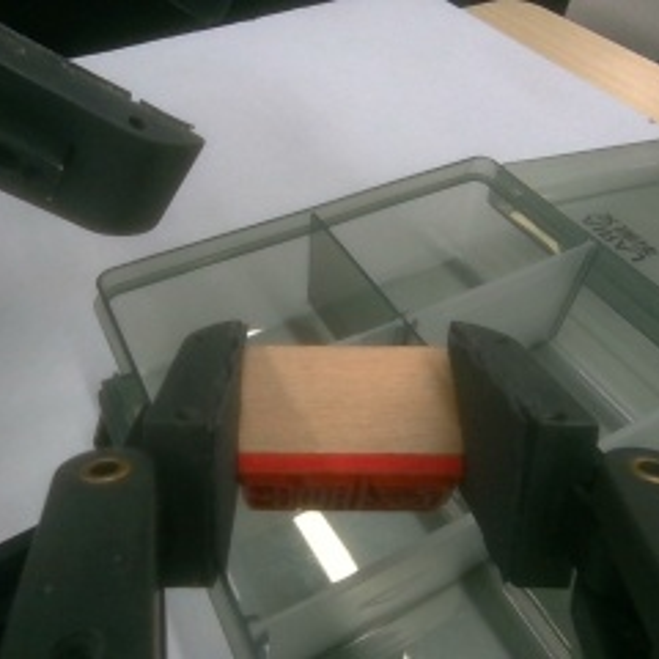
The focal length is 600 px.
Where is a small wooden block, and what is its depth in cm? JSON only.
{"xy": [347, 435], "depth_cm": 8.2}
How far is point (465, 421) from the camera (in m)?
0.082
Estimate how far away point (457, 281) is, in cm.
21.3
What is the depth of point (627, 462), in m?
0.063
